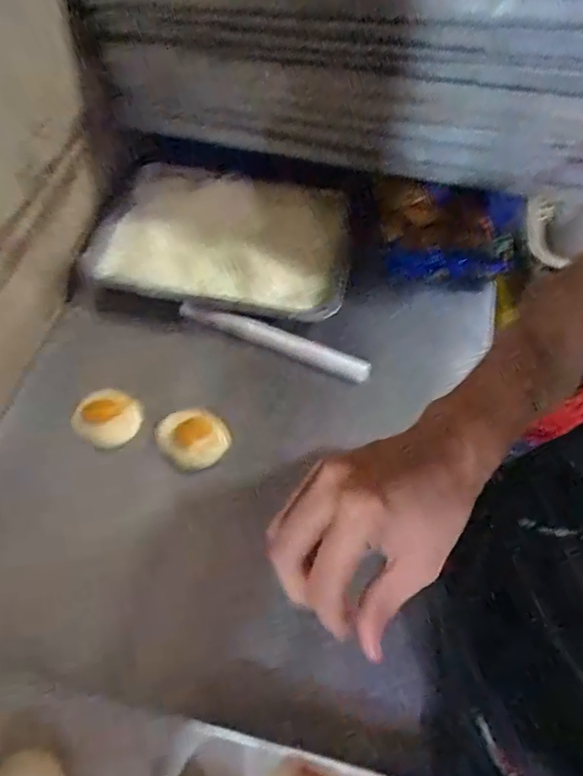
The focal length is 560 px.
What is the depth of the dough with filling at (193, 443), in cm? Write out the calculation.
Edge pixels: (155, 440), (232, 440)
Physical span ≈ 8.7 cm
Span in the image = 232 - 155 = 77 px
Depth = focal length × physical span / span in the image = 560 × 8.7 / 77 = 63.3 cm
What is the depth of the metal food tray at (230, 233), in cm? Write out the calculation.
Edge pixels: (94, 231), (348, 272)
Physical span ≈ 35.1 cm
Span in the image = √((348 - 94)² + (272 - 231)²) = 257 px
Depth = focal length × physical span / span in the image = 560 × 35.1 / 257 = 76.5 cm
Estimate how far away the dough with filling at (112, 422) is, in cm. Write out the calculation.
Edge pixels: (71, 419), (143, 419)
Physical span ≈ 8.3 cm
Span in the image = 143 - 71 = 72 px
Depth = focal length × physical span / span in the image = 560 × 8.3 / 72 = 64.6 cm
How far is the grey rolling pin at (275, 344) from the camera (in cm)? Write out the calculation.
Edge pixels: (181, 304), (370, 375)
Physical span ≈ 25.1 cm
Span in the image = √((370 - 181)² + (375 - 304)²) = 202 px
Depth = focal length × physical span / span in the image = 560 × 25.1 / 202 = 69.6 cm
